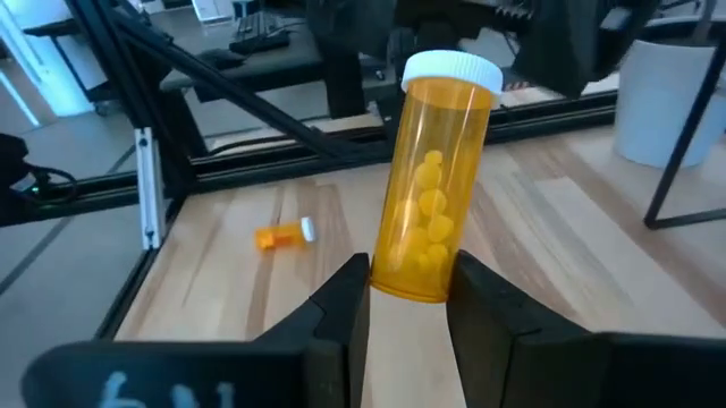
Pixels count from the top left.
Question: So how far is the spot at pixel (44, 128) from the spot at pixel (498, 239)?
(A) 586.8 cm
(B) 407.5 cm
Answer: B

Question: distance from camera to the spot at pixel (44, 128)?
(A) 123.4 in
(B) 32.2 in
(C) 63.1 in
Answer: A

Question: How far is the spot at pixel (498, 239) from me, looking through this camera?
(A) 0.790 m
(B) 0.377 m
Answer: B

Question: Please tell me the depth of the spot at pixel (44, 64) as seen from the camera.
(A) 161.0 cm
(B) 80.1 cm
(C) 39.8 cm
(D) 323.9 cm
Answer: D

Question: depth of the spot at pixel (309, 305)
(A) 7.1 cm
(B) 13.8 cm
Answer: A

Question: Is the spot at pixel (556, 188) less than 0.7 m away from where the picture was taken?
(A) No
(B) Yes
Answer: B

